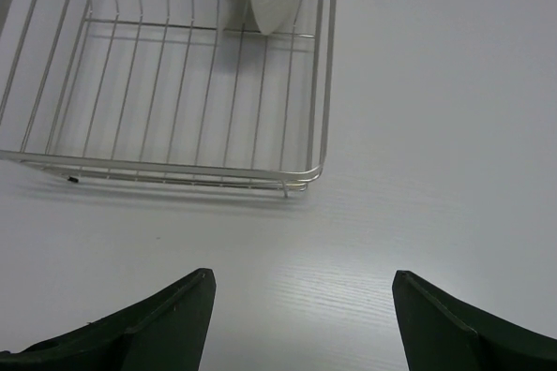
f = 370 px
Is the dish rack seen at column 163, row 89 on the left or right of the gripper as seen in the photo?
left

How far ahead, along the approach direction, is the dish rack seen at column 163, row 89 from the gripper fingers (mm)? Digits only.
328

